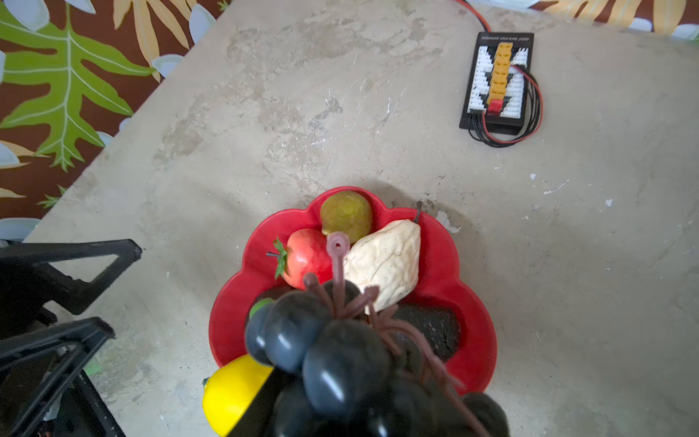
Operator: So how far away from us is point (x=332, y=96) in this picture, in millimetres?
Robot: 374
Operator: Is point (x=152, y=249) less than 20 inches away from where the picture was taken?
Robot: yes
